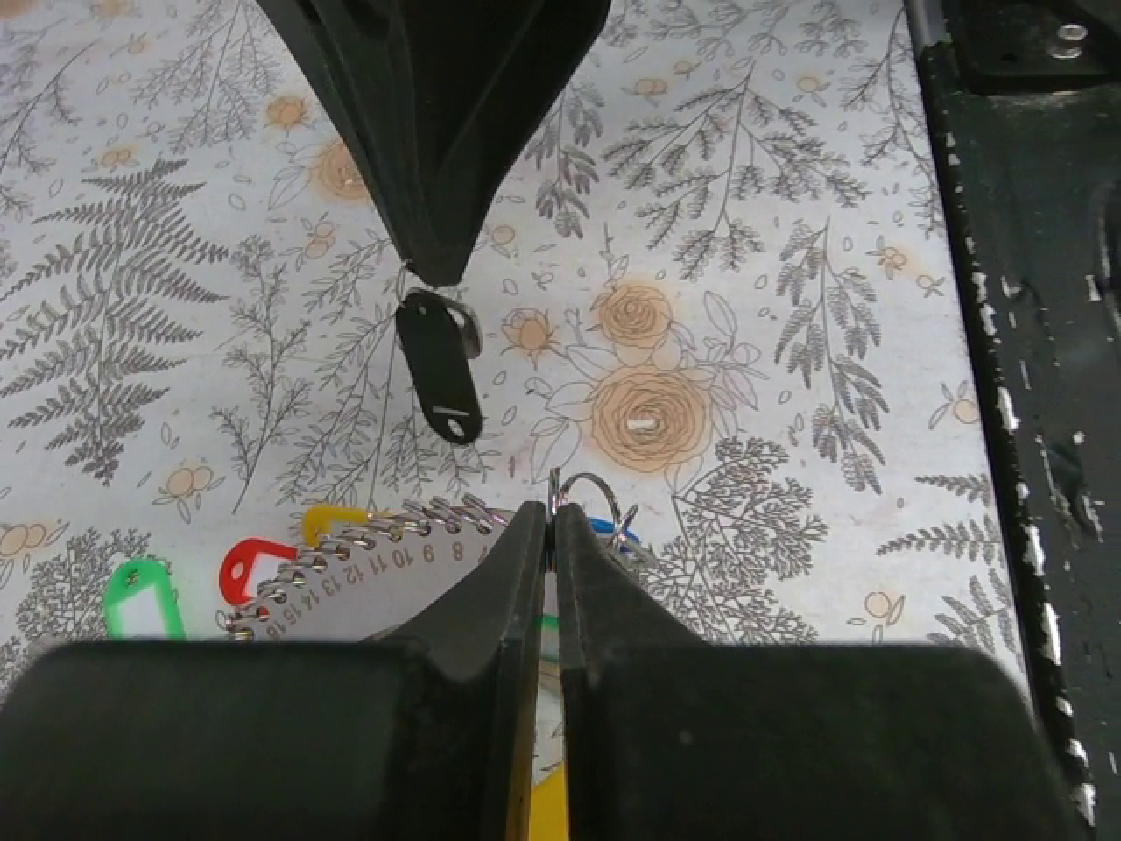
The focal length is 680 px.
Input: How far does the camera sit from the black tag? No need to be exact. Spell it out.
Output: nineteen centimetres
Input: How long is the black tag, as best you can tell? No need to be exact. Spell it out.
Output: five centimetres
